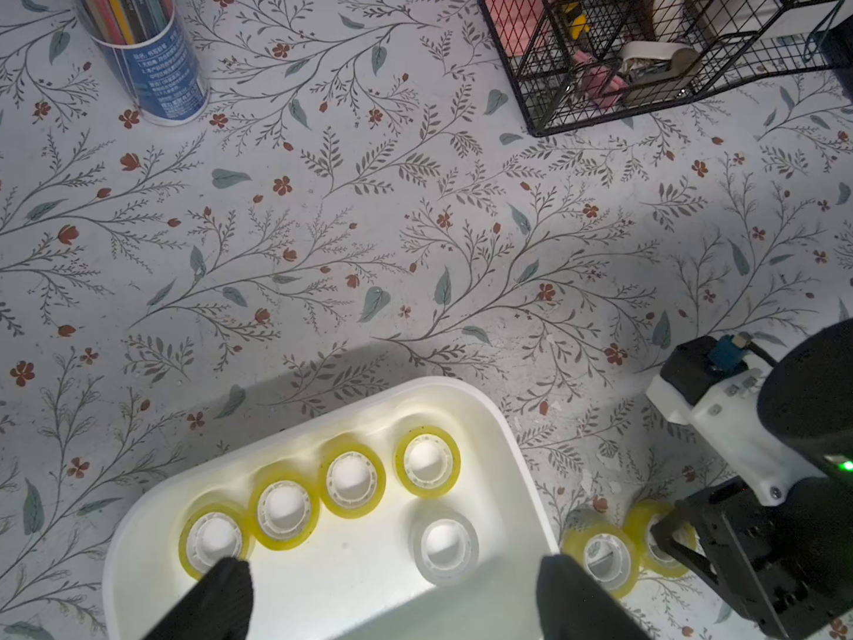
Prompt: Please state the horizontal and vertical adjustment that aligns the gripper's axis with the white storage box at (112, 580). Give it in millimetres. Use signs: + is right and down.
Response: -150, 112

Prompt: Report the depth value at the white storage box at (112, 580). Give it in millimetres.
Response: 213

